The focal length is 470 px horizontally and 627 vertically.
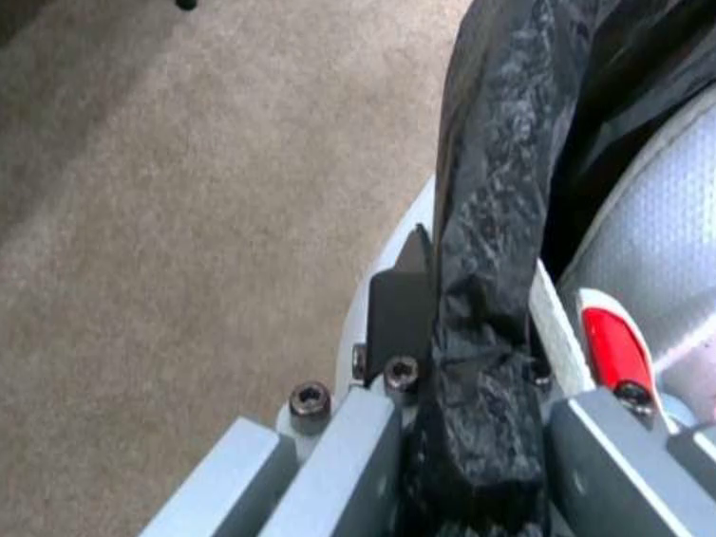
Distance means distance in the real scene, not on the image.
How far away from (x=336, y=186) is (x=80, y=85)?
285 mm

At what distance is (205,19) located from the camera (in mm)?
597

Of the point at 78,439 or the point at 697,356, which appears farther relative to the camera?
the point at 78,439

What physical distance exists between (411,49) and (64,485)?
549 mm

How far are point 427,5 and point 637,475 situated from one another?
2.359 ft

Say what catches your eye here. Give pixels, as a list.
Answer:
- black bag (500, 158)

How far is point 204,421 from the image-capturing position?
42.3cm

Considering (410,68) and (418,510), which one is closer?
(418,510)

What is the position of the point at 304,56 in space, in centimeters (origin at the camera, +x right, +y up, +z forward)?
(-6.9, 20.7, 60.9)

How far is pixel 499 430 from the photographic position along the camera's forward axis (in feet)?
0.256

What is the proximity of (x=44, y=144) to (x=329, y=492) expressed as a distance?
0.530 meters

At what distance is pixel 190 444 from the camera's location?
16.26 inches

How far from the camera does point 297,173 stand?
1.772ft

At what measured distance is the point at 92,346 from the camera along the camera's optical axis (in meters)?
0.425

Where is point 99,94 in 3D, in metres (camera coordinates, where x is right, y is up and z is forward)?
(-0.279, 0.142, 0.521)

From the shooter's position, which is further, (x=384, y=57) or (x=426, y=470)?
(x=384, y=57)

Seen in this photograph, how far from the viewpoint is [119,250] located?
1.516ft

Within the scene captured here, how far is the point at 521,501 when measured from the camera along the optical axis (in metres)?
0.075
